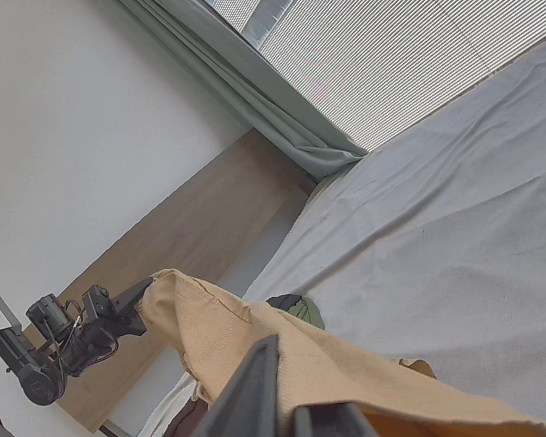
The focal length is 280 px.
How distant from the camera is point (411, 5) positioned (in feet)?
2.70

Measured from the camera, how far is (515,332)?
9.57 inches

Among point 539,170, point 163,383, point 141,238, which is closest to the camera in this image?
point 539,170

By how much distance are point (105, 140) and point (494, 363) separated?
1.41 metres

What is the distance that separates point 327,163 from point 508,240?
1039 millimetres

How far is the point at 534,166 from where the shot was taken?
37.1 cm

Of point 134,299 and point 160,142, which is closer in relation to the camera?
point 134,299

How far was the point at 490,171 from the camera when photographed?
1.543ft

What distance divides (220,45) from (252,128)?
464 millimetres

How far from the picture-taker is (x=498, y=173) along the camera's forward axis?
1.463 ft

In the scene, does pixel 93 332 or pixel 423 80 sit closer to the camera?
pixel 93 332

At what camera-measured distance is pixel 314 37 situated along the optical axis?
1.10 meters

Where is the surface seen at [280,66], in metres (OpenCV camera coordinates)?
(0.036, -0.741, 1.262)

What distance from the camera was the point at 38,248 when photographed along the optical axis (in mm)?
861

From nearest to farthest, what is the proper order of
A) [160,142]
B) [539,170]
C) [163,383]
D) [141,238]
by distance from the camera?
1. [539,170]
2. [163,383]
3. [141,238]
4. [160,142]

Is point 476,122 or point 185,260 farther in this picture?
point 185,260

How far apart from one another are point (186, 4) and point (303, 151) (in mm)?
966

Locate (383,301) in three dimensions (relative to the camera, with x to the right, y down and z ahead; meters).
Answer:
(0.196, 0.150, 0.480)

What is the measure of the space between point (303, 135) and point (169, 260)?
2.749ft

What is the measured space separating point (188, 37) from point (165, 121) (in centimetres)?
46.2

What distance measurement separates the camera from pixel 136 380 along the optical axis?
2.782 ft

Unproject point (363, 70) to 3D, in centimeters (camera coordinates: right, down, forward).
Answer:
(39.3, -63.5, 108.6)

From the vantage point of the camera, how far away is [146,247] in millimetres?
1028
